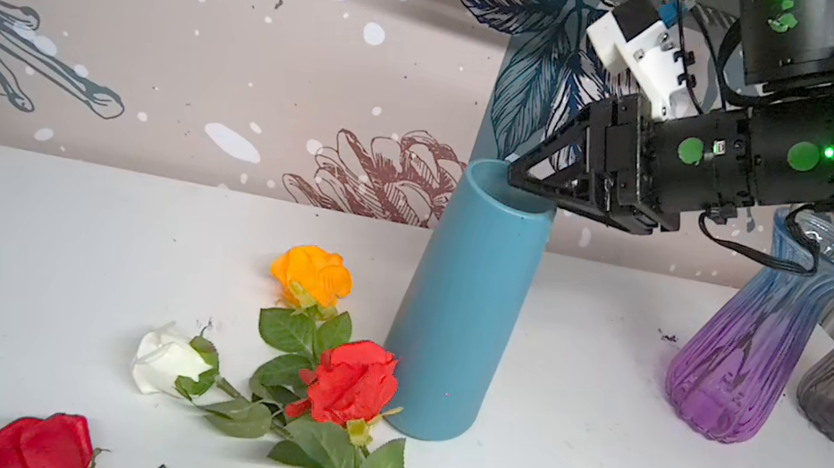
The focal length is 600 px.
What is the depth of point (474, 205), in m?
0.409
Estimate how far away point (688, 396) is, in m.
0.640
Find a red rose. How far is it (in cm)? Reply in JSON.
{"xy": [352, 386], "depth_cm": 43.7}
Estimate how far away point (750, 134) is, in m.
0.352
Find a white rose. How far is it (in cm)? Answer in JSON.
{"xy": [167, 360], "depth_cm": 44.1}
